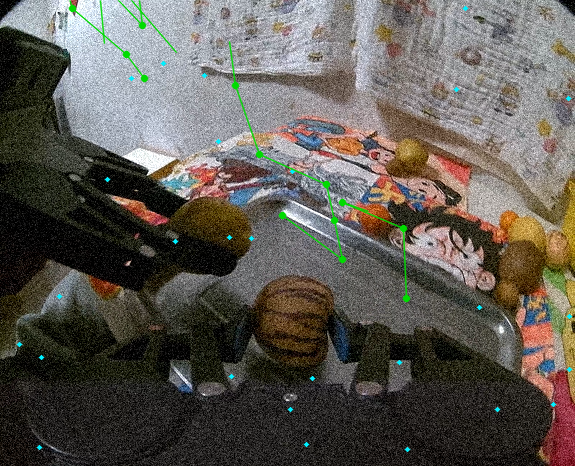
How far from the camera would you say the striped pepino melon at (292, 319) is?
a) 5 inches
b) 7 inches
a)
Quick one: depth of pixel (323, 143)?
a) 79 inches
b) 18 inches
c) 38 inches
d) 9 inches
b)
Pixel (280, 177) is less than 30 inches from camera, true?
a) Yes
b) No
a)
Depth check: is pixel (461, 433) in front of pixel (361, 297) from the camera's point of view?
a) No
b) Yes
b)
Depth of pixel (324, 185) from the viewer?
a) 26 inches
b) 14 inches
b)
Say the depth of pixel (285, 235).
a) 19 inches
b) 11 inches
b)
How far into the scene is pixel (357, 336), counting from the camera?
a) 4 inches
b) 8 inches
a)
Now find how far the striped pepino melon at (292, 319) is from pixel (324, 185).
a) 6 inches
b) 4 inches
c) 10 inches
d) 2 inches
c)
